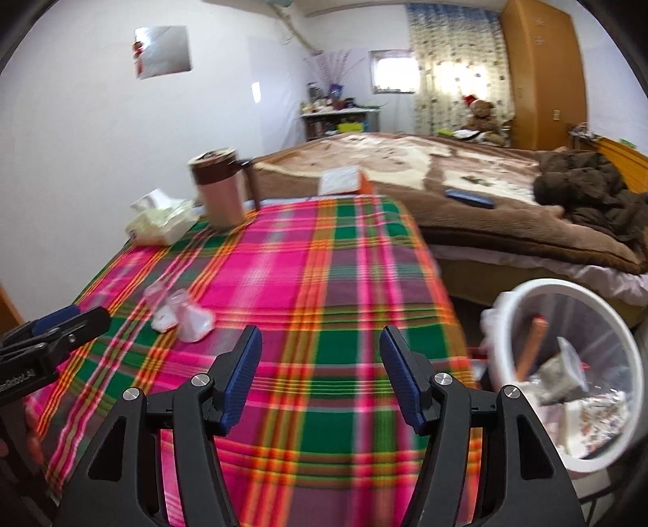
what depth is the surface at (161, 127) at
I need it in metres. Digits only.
1.048
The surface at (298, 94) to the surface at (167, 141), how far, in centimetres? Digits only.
153.9
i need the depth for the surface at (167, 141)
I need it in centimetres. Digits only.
111.6
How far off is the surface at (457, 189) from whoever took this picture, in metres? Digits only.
0.642
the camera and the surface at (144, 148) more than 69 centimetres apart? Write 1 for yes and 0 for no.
1
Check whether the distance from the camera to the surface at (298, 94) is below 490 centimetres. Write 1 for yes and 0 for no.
1
